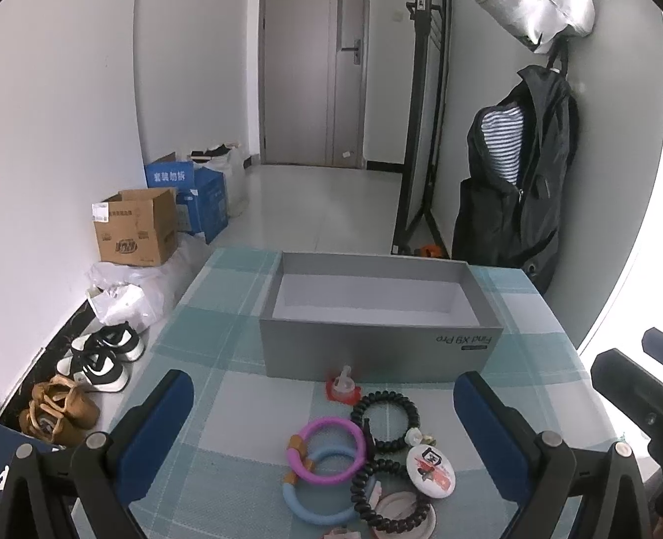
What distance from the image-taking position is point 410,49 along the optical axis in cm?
180.9

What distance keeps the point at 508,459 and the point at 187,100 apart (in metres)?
1.766

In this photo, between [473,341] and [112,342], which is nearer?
[473,341]

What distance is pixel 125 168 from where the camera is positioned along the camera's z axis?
94.0 cm

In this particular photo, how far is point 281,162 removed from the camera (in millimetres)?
2435

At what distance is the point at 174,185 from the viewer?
43.45 inches

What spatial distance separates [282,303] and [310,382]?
8.4 centimetres

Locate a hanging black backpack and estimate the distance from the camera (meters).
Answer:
[516, 189], 0.411 meters

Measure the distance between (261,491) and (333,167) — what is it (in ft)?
8.104

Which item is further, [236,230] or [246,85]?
[246,85]

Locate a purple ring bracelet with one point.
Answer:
(328, 450)

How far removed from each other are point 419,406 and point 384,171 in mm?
2399

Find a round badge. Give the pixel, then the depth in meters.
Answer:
(430, 467), 0.156 meters

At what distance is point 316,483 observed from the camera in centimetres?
14.7

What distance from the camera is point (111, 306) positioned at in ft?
2.487

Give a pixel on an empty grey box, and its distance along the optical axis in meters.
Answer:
(380,353), 0.213 meters

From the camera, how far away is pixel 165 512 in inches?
4.84

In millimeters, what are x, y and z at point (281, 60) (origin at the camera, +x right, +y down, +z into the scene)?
(-372, -1646, 1960)

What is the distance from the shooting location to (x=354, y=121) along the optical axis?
219.1 cm

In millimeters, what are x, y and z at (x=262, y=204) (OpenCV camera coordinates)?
(-381, -363, 1650)

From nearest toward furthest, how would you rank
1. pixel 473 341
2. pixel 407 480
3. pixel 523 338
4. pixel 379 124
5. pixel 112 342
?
1. pixel 407 480
2. pixel 473 341
3. pixel 523 338
4. pixel 112 342
5. pixel 379 124
